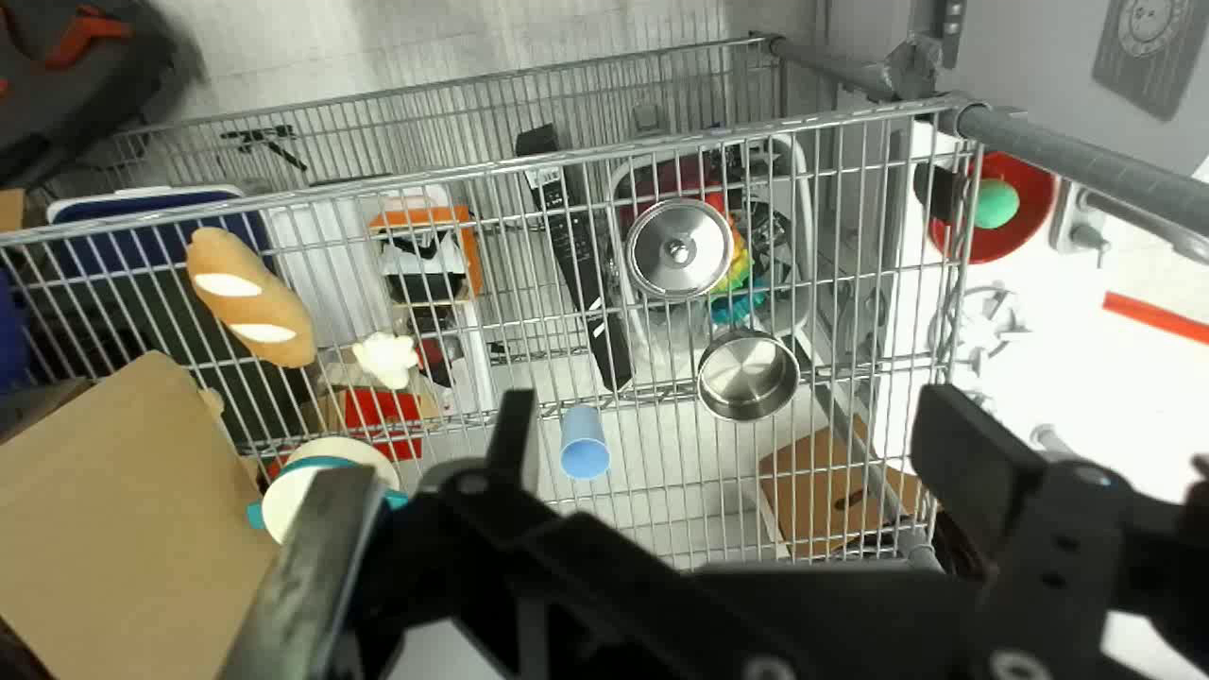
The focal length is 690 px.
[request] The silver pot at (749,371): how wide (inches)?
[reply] I'd estimate 3.8 inches.
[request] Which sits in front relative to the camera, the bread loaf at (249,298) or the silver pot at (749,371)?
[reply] That's the bread loaf.
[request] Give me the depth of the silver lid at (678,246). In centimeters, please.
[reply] Looks like 61.5 centimeters.
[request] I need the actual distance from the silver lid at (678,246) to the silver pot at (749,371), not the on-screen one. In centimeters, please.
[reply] Approximately 14.7 centimeters.
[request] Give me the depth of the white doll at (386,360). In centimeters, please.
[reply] Looks like 62.0 centimeters.
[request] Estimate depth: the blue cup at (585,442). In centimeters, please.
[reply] Estimated at 65.3 centimeters.
